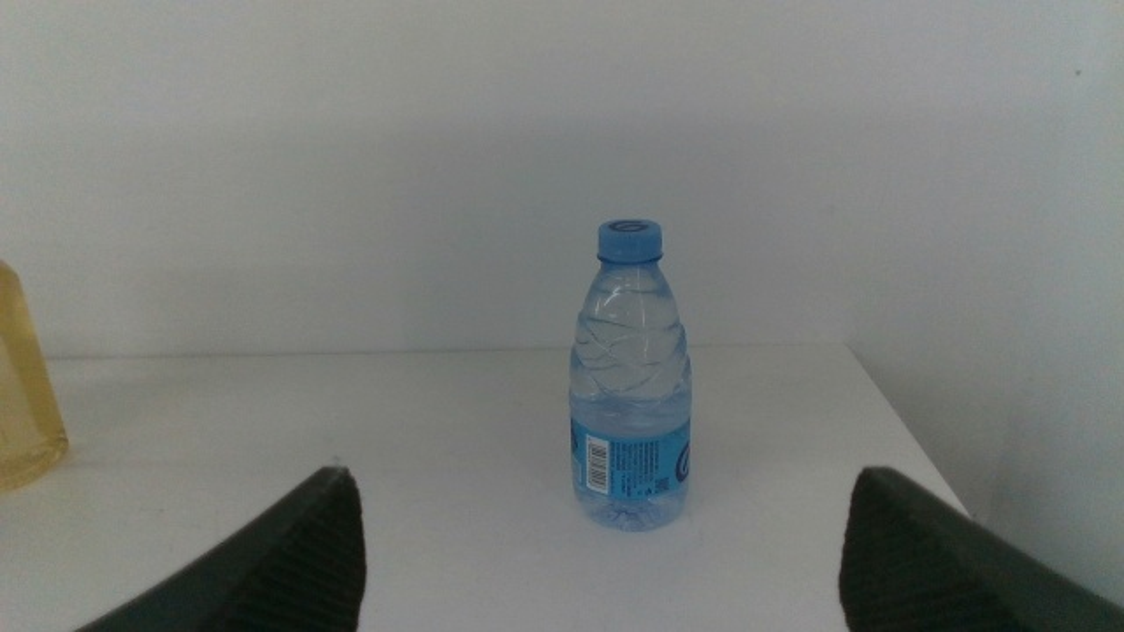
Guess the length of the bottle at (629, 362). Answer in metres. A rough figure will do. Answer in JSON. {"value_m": 0.16}
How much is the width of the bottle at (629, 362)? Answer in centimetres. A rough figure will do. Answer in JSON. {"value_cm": 6}
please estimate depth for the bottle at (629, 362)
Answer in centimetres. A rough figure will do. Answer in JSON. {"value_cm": 39}
